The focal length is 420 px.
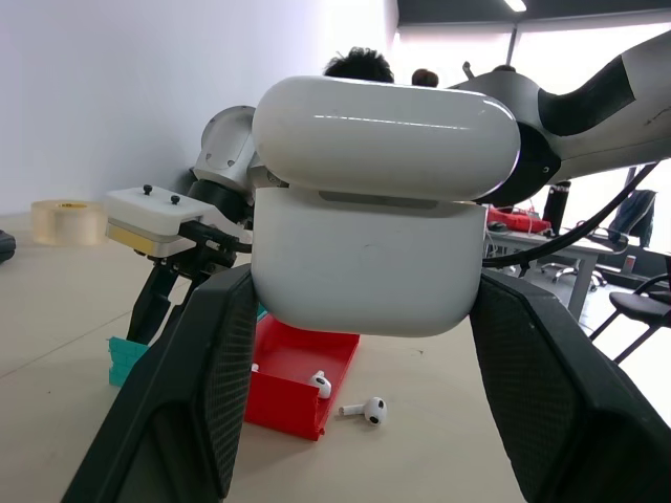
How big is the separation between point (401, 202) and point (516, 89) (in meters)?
0.24

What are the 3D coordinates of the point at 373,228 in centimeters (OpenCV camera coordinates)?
(0.8, -0.5, 8.7)

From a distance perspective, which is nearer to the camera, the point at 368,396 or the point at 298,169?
the point at 298,169

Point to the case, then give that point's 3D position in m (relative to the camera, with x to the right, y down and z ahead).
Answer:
(383, 232), at (0.010, -0.005, 0.087)

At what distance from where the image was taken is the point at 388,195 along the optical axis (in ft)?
0.28

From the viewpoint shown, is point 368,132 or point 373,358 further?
point 373,358

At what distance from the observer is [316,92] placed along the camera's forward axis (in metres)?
0.08

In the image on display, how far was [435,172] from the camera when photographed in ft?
0.26

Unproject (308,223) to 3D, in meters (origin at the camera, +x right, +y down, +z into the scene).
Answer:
(-0.005, -0.006, 0.087)

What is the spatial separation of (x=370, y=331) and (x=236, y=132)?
27.7cm

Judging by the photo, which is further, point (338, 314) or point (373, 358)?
point (373, 358)

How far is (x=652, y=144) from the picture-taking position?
0.848 feet

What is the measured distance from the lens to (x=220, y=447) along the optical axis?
0.07 m

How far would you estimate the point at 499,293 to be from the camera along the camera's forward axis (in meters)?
0.09

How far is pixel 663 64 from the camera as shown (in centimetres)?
23.9

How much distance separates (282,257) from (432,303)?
3.3cm

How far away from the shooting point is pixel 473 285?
0.291ft

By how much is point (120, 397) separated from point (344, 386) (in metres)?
0.31
